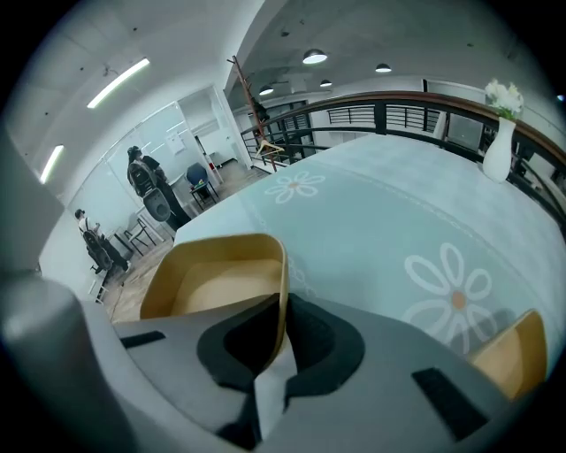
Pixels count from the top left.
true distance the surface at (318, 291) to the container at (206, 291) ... 14.0 cm.
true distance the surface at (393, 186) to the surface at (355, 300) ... 25.3 cm.
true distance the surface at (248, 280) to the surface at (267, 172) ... 280.5 cm.
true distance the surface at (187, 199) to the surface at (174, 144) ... 150.7 cm.
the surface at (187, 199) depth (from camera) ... 226.2 cm.
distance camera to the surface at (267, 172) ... 264.4 cm.
